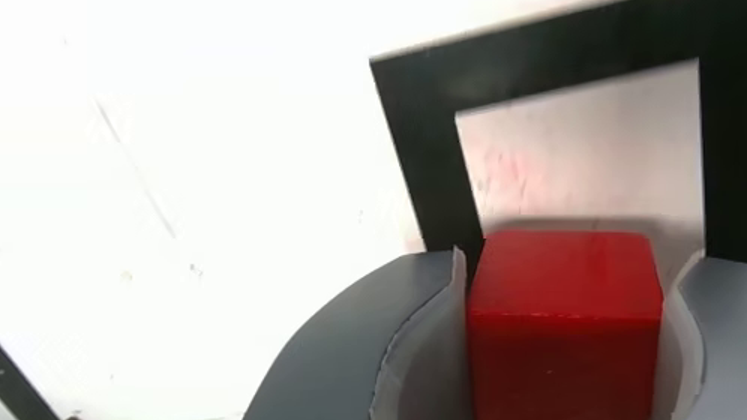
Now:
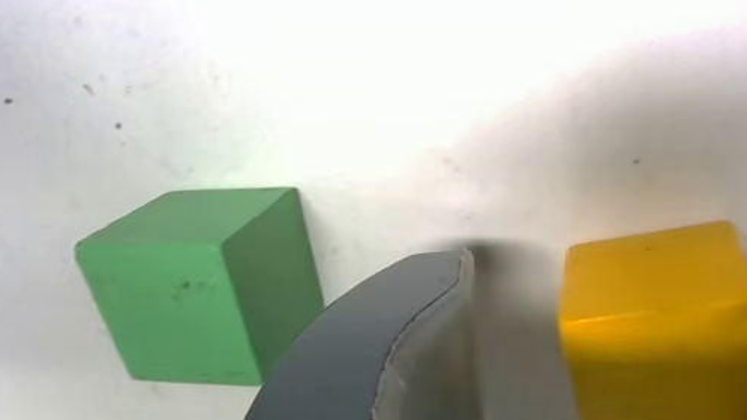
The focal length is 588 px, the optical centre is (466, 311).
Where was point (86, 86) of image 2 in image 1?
out of view
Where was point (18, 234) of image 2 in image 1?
out of view
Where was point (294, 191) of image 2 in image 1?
out of view
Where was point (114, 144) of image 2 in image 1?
out of view
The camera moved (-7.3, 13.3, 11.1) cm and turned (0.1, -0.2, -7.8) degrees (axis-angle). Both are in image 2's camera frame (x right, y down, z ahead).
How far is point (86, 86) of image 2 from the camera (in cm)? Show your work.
Match in image 1: out of view, so can't triangulate
Estimated depth ~ 15.7 cm
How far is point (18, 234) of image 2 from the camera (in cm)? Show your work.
Match in image 1: out of view, so can't triangulate
Estimated depth ~ 18.9 cm
